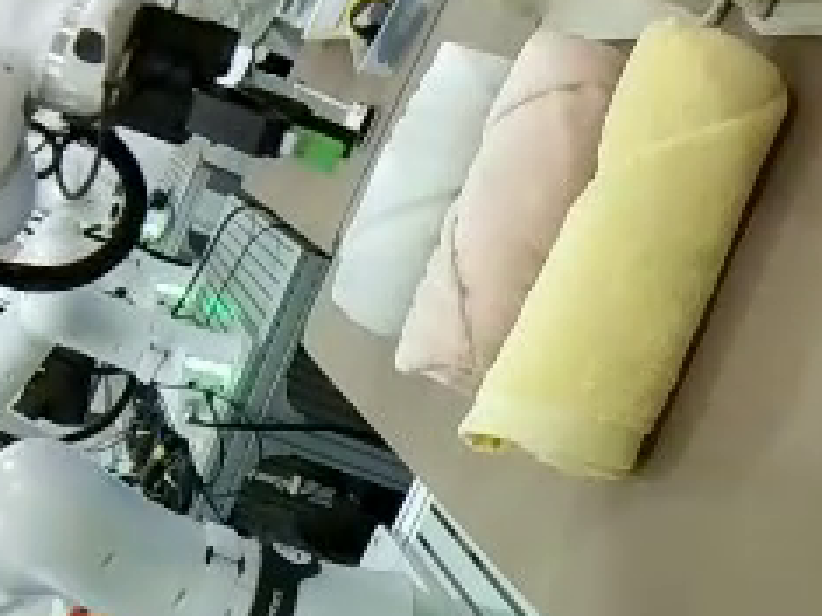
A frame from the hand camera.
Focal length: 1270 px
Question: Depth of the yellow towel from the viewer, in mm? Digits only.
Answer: 559

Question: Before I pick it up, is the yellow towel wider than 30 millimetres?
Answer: Yes

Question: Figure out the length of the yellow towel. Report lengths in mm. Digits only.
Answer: 208

